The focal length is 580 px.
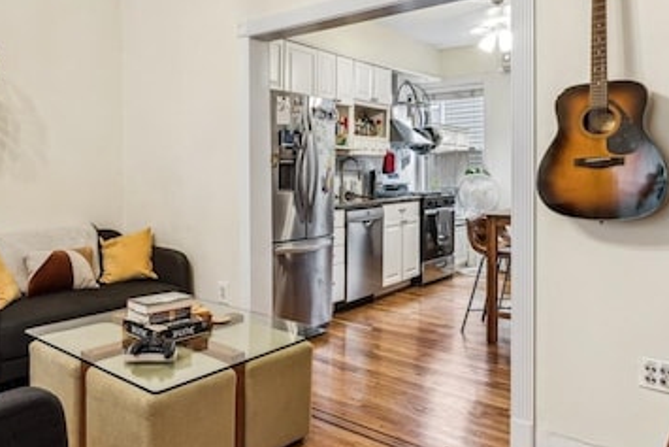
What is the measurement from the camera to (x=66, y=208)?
388 centimetres

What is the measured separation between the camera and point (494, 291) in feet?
14.1

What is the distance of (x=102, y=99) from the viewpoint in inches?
160

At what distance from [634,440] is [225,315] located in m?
1.71

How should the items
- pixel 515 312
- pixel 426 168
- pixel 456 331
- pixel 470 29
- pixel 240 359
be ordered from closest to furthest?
pixel 240 359, pixel 515 312, pixel 456 331, pixel 470 29, pixel 426 168

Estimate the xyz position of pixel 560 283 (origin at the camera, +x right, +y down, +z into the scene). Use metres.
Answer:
(0.90, 0.23, 2.61)

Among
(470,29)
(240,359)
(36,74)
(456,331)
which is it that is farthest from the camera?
(470,29)

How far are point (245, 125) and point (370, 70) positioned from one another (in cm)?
251

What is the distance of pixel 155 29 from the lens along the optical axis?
3.95m

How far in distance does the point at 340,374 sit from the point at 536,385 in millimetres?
1239

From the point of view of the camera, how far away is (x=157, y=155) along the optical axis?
4.04 metres

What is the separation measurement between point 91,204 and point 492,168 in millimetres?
4577

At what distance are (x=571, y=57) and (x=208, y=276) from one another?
98.7 inches

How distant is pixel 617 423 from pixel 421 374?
1258 mm

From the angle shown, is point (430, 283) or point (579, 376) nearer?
point (579, 376)

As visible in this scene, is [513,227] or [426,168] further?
[426,168]

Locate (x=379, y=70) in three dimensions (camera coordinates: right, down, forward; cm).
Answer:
(43, -156, 591)

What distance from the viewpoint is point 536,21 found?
8.33 ft

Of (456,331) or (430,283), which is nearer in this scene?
(456,331)

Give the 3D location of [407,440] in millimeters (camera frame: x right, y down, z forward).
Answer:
(304, 969, 2814)

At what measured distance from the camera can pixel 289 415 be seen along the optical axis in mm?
2579

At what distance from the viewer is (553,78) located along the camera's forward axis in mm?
2532

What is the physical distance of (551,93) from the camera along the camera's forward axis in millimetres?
2538
